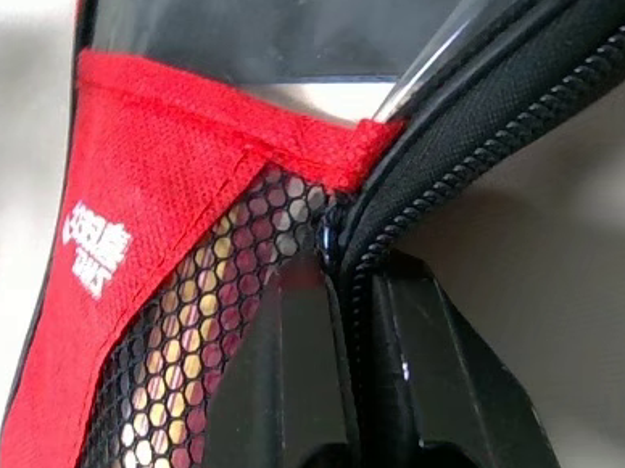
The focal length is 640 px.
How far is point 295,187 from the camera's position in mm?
94

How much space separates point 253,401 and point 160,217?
5.7 cm

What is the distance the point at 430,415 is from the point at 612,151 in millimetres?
47

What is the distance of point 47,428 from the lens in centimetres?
13.8

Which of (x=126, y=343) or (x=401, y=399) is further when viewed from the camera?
(x=126, y=343)

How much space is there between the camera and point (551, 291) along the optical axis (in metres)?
0.091

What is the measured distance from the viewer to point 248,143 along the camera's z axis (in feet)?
0.334

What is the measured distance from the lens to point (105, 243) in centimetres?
12.7

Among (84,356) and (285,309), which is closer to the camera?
(285,309)

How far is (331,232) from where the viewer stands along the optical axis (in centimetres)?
8.7

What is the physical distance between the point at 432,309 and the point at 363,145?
0.077 feet

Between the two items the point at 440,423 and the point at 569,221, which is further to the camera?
the point at 569,221

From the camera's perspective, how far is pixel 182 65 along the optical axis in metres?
0.140

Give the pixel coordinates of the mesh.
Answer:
[195, 357]

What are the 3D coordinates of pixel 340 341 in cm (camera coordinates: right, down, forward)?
(0.3, 1.2, 7.2)

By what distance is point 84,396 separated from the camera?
12.5cm

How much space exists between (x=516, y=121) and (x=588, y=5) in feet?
0.045

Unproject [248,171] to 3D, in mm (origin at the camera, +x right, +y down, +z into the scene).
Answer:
(-10, -10, 101)
